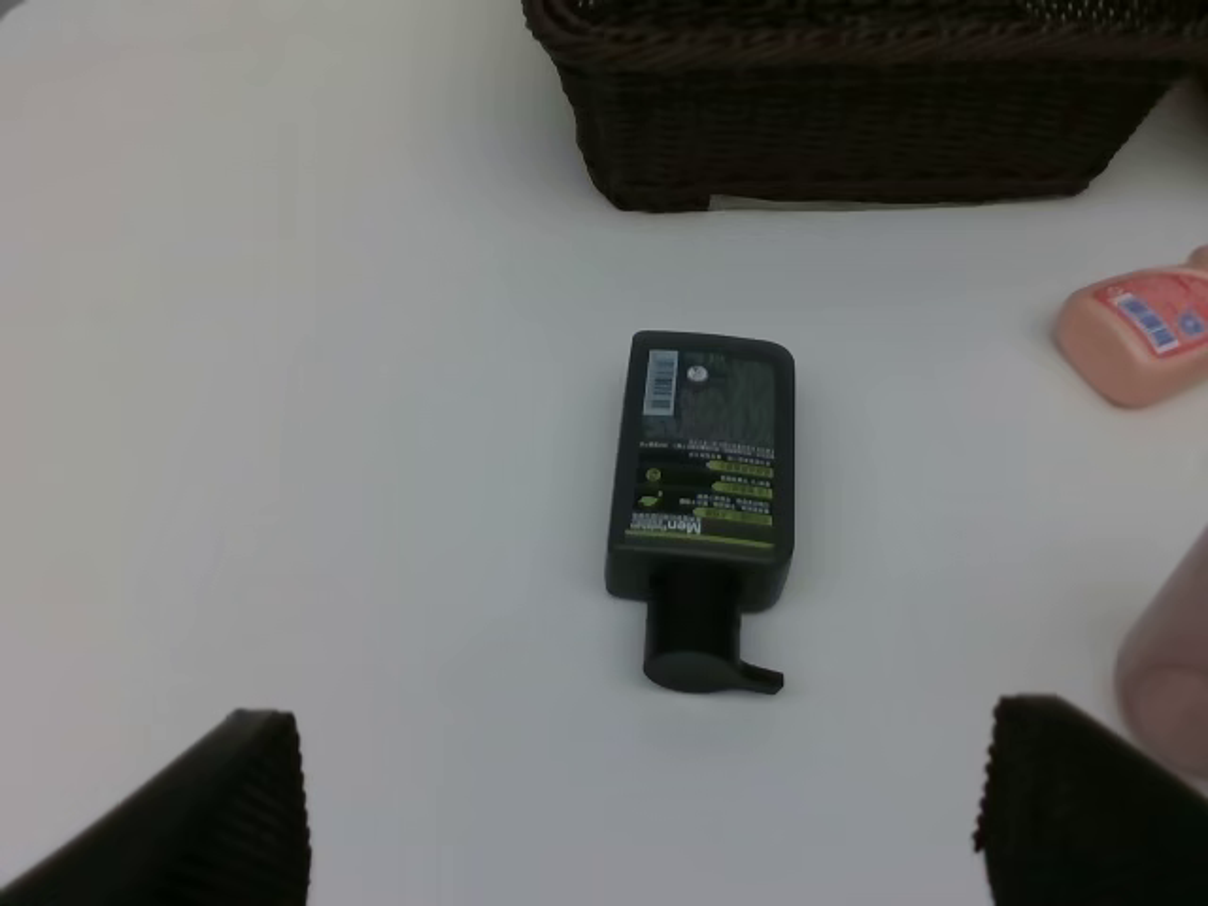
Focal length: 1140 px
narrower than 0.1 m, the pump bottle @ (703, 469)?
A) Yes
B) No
A) Yes
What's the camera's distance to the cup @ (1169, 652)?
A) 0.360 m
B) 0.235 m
A) 0.360 m
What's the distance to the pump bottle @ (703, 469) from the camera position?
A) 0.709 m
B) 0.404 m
B) 0.404 m
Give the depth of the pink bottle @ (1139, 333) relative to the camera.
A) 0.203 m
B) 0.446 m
B) 0.446 m
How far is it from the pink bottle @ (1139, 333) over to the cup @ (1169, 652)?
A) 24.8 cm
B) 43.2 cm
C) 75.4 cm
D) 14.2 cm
D) 14.2 cm
